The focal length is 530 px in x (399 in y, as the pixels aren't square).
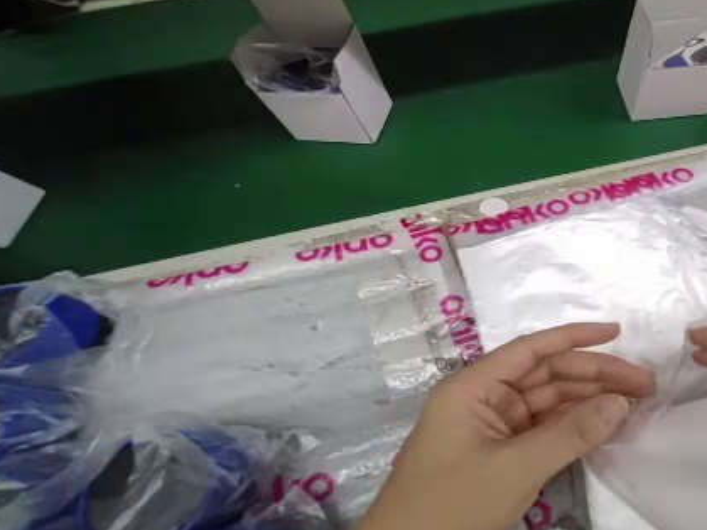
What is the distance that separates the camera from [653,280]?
0.289 metres

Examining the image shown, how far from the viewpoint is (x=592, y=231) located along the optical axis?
1.011 ft

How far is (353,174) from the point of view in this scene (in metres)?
0.440

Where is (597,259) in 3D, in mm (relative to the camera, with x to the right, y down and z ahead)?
(148, -2, 304)

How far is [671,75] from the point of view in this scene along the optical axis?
0.292 m

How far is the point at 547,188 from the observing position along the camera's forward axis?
0.345 metres

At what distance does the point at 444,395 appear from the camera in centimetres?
24.8

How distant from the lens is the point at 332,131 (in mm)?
406

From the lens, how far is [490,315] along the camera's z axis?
12.61 inches

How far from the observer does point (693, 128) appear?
34.5 cm
